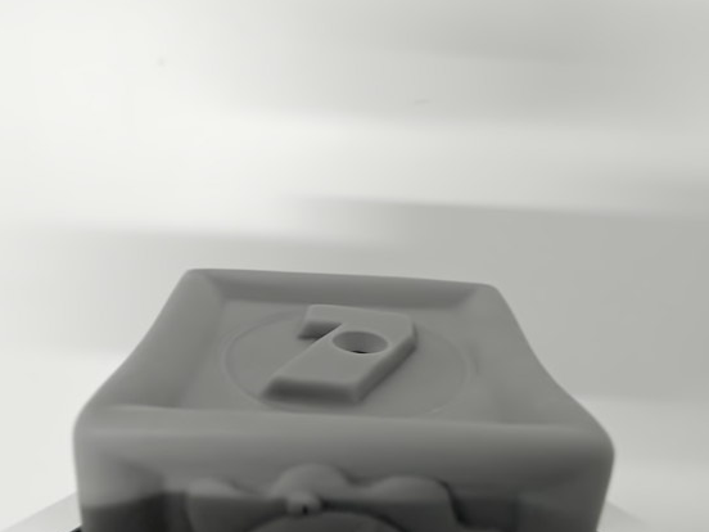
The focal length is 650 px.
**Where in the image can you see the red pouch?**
red pouch not found

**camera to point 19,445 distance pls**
21 cm

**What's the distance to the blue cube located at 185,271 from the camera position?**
not found

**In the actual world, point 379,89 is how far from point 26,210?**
11 cm

